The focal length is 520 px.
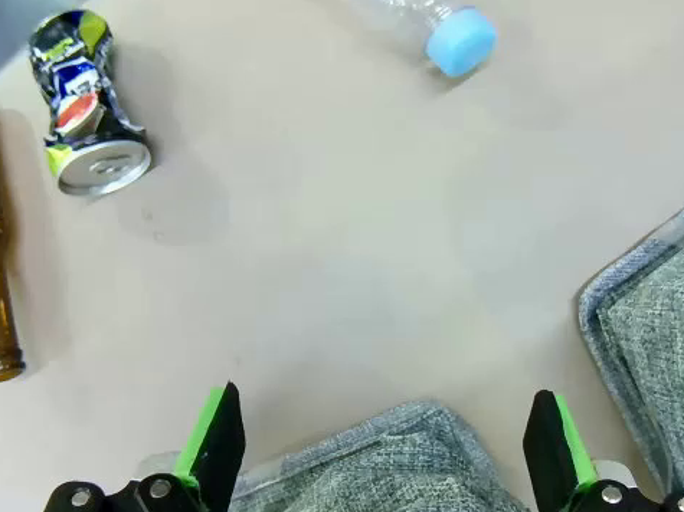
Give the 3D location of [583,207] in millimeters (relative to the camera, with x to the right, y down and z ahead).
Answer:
(116, -24, 232)

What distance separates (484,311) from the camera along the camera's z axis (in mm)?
235

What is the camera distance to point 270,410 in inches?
9.69

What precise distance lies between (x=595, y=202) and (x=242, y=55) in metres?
0.200

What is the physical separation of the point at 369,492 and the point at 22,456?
0.243m

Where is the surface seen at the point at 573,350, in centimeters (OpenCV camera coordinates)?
(10.9, 4.4, 22.6)

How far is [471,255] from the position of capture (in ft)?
0.784

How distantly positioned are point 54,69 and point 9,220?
0.105m

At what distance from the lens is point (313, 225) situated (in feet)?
0.832

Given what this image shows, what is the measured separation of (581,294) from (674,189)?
0.248ft

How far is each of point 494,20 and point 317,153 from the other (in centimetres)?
11.9

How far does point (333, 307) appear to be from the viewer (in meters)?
0.247

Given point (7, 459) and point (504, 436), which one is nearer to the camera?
point (504, 436)

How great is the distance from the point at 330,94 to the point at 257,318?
11.9 centimetres

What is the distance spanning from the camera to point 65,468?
0.860ft

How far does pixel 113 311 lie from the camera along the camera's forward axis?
267 millimetres

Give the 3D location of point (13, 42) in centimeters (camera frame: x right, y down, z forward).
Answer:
(-115.9, -76.6, 148.7)

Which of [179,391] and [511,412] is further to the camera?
[179,391]

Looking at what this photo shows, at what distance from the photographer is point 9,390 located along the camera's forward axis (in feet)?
0.900

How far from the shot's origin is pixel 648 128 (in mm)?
230

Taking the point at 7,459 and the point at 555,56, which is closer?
the point at 555,56
